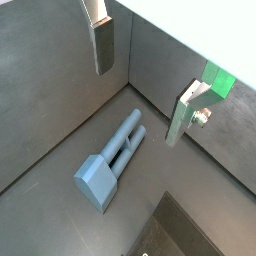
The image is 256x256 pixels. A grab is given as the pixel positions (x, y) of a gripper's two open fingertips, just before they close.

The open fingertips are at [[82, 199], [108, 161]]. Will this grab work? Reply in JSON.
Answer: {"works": true}

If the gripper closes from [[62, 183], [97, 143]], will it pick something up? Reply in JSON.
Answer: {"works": false, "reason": "slips"}

